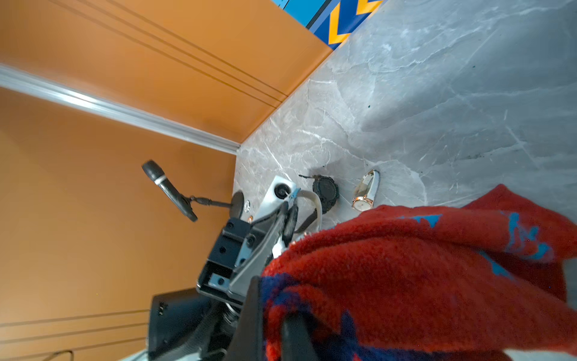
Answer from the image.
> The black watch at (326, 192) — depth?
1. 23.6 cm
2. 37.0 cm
2.
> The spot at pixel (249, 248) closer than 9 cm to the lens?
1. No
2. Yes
1.
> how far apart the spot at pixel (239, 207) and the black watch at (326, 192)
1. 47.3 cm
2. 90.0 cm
1.
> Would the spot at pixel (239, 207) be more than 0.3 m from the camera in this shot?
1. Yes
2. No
1.
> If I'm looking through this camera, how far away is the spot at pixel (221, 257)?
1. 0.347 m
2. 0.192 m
2.
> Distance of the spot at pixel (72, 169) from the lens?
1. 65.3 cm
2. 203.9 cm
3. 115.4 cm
1.
